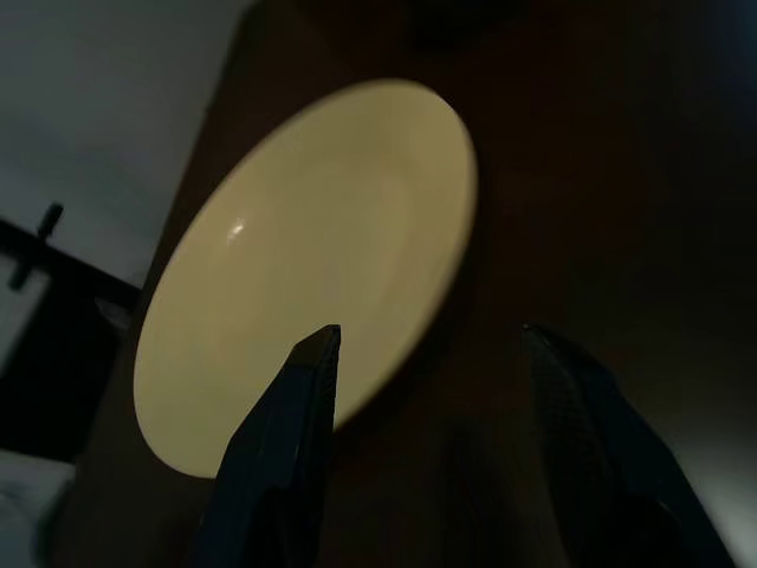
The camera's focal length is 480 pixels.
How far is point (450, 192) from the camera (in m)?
0.182
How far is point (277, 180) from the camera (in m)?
0.291
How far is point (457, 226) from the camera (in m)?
0.168
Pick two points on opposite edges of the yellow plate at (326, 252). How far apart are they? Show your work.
Physical span ≈ 19.6 cm
Opposite edges: (168, 464), (441, 100)
Span in pixels = √((441 − 168)² + (464 − 100)²) = 455 px
